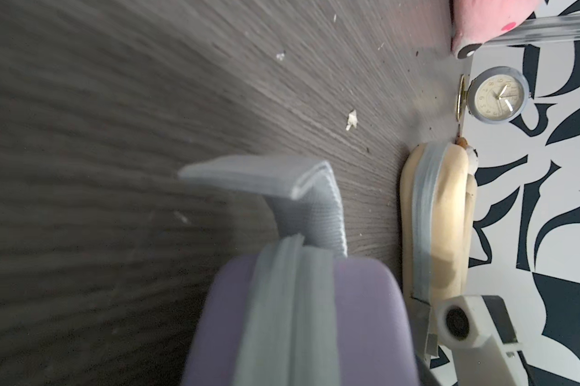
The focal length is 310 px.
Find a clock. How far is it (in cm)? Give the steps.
Position in the image: (498, 96)
Opposite edges: (478, 75), (518, 115)
Size in the image = sqrt((518 - 478)**2 + (115 - 75)**2) = 57 px
Real size ~ 8.8 cm
Distance from the camera = focal length * real size / size in the image = 310 * 8.8 / 57 = 47.9 cm
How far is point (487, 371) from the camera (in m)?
0.19
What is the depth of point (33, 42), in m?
0.04
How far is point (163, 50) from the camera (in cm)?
6.2
